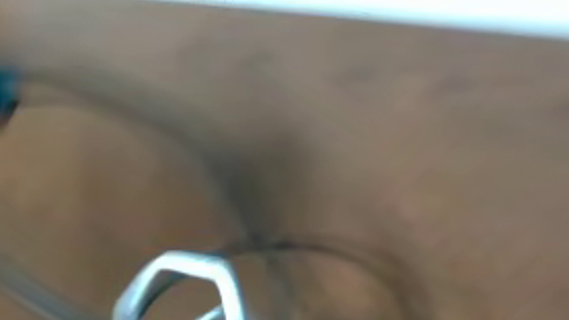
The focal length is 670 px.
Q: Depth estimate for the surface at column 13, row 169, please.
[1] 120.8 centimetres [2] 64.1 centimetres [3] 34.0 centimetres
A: 2
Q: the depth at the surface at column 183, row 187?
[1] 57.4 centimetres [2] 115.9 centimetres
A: 1
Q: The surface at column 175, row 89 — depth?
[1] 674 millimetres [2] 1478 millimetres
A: 1
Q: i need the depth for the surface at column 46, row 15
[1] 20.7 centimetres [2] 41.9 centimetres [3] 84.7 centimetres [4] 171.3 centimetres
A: 3
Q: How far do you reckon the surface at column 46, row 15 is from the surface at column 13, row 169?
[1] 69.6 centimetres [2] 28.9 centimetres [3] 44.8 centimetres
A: 2
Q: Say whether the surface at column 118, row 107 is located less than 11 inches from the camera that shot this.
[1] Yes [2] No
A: 2
